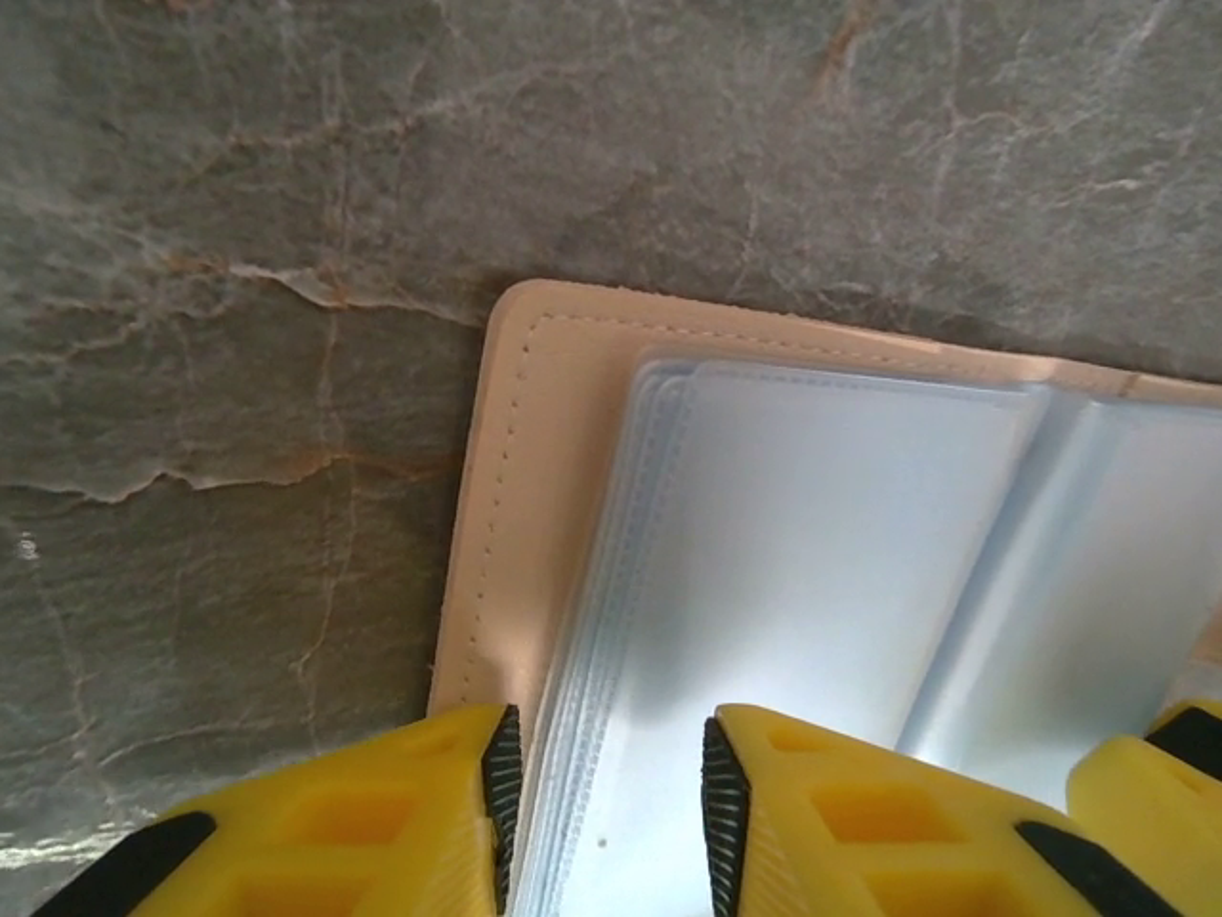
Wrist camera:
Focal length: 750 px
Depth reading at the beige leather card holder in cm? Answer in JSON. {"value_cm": 8.1}
